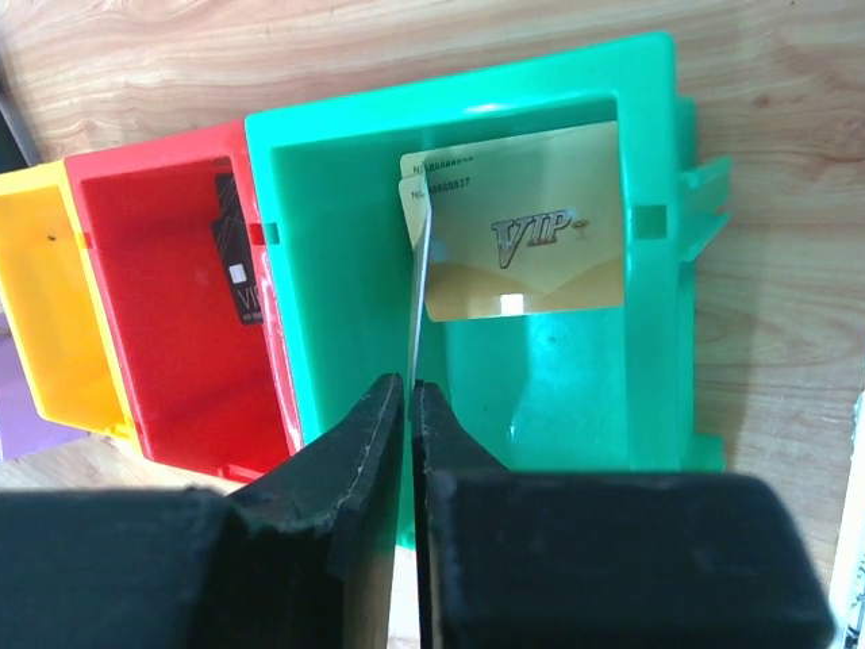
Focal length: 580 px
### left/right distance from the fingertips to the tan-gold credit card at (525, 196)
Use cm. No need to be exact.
Right: 4 cm

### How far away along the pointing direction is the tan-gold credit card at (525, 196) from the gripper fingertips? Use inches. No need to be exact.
3 in

